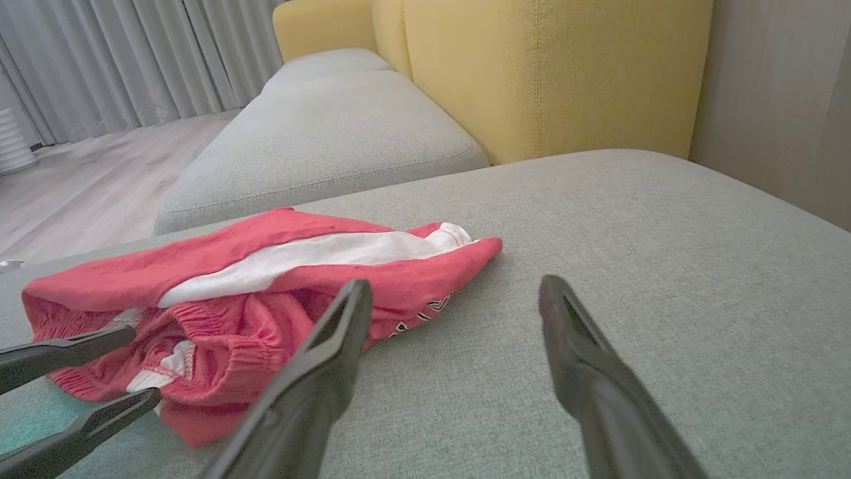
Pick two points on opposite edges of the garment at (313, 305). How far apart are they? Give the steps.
True size ≈ 27.6 cm
Endpoints: (53, 379), (494, 255)
Size in pixels = √((494 - 53)² + (379 - 255)²) = 458 px
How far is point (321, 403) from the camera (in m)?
0.079
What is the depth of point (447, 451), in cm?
19.7
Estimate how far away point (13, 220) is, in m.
1.753
